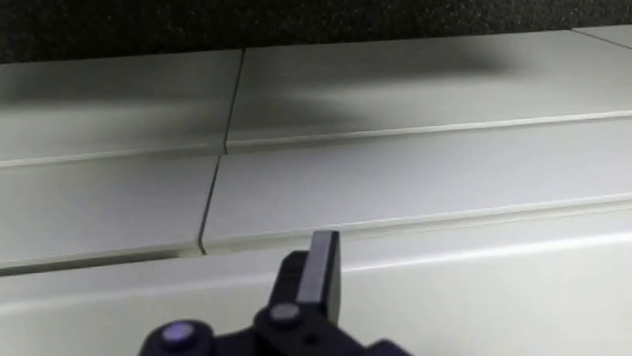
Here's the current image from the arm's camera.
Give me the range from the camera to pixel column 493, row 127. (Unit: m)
0.544m

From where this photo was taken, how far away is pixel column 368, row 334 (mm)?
352mm

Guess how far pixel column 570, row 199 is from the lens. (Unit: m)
0.383m

